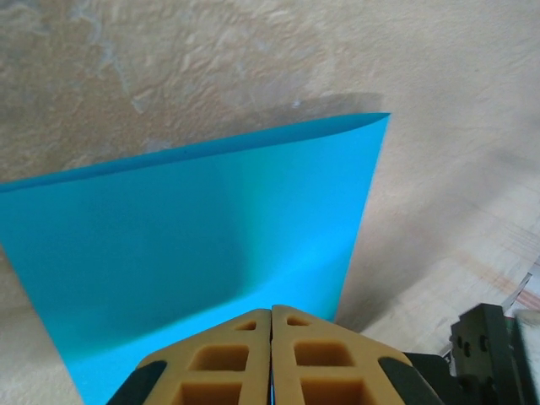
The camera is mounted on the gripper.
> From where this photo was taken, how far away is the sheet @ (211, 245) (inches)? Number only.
3.3
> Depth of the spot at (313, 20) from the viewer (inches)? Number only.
2.9
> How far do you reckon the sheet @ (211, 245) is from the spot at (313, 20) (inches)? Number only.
2.3
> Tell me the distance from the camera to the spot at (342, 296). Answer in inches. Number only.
6.0
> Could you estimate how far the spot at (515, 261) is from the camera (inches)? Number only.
16.0
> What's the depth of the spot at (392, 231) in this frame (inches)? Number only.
5.9
